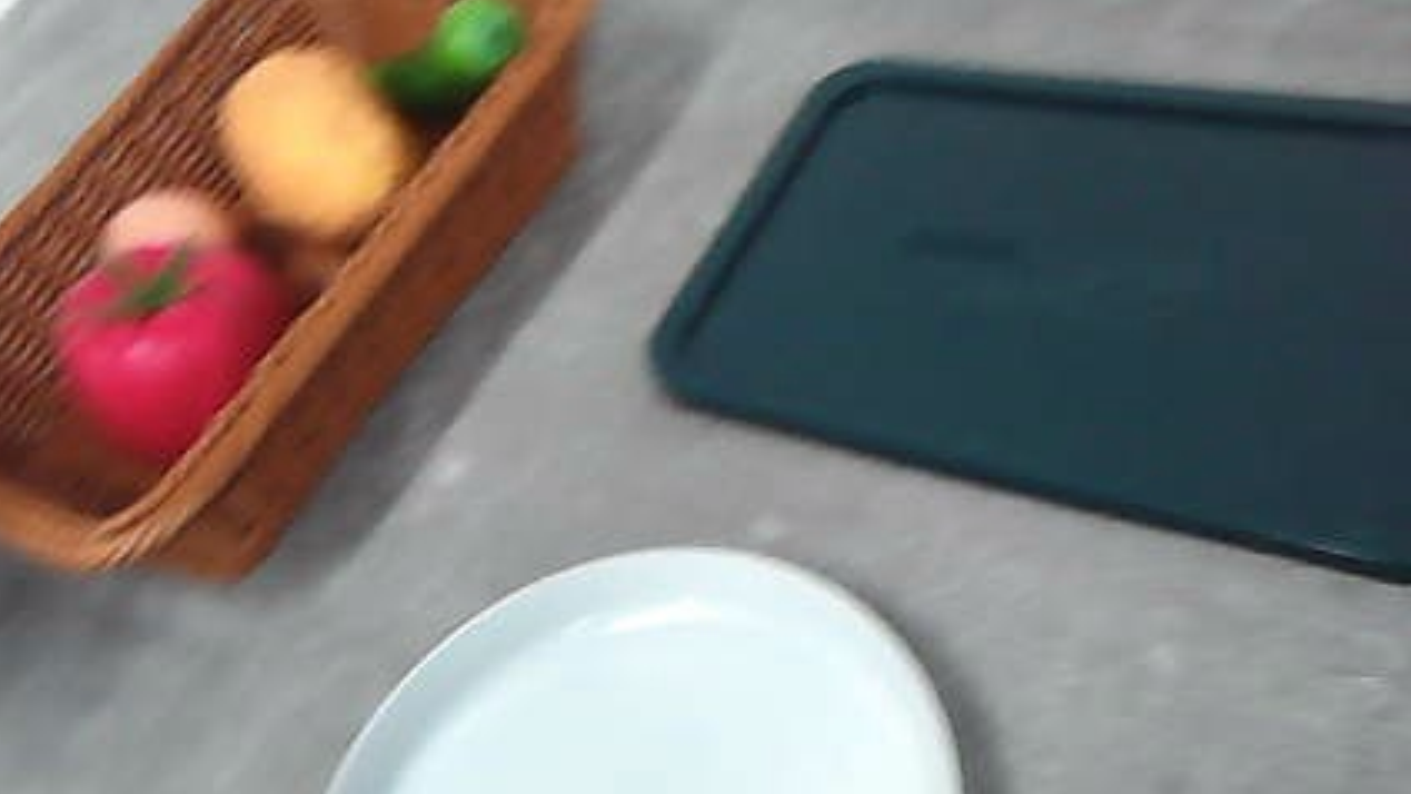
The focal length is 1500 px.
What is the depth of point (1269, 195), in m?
0.462
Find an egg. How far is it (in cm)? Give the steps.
Position in the image: (195, 218)
Opposite edges: (105, 228), (228, 214)
Span in pixels = sqrt((228 - 105)**2 + (228 - 214)**2) = 124 px
Real span ~ 4.7 cm
Depth = focal length * real span / span in pixels = 1500 * 4.7 / 124 = 56.9 cm
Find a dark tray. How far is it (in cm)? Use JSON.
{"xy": [1255, 318], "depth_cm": 43.7}
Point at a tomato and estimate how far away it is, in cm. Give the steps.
Position in the image: (168, 331)
Opposite edges: (85, 411), (246, 250)
Span in pixels = sqrt((246 - 85)**2 + (411 - 250)**2) = 228 px
Real span ~ 7.9 cm
Depth = focal length * real span / span in pixels = 1500 * 7.9 / 228 = 52.0 cm
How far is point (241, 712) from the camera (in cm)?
49.3
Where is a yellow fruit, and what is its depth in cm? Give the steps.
Position in the image: (315, 148)
Opposite edges: (252, 202), (368, 87)
Span in pixels = sqrt((368 - 252)**2 + (202 - 87)**2) = 163 px
Real span ~ 6.2 cm
Depth = focal length * real span / span in pixels = 1500 * 6.2 / 163 = 57.1 cm
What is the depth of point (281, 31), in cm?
64.5
